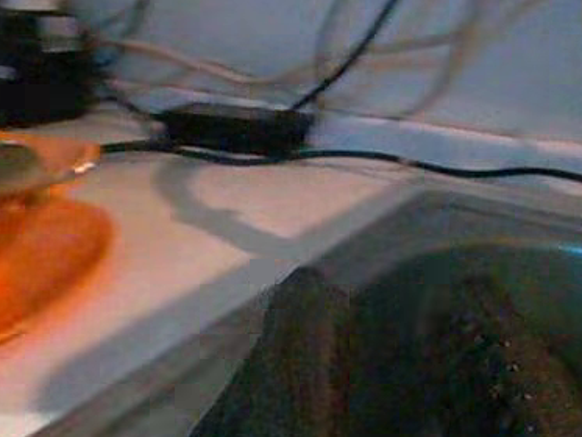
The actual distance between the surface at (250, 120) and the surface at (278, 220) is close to 6 in.
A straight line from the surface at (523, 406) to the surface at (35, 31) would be 26 in long.
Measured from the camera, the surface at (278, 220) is 16 in away.
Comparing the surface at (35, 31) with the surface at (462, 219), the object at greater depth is the surface at (35, 31).
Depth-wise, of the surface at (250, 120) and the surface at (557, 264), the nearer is the surface at (557, 264).
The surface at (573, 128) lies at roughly 18 in from the camera.
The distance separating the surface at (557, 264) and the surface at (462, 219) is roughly 3 in.
